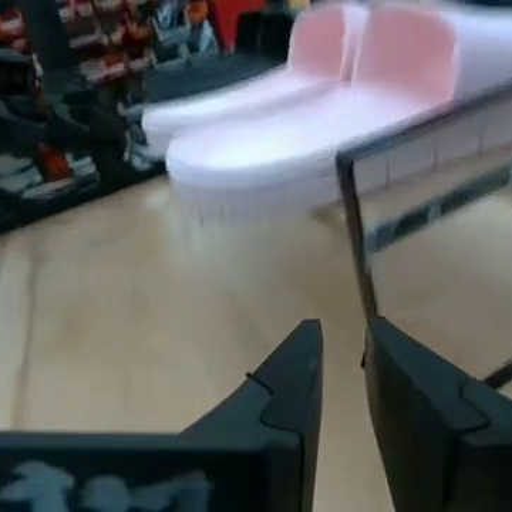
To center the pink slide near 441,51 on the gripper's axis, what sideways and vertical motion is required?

right by 59 millimetres / up by 72 millimetres

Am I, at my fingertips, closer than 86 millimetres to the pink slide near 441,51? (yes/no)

no

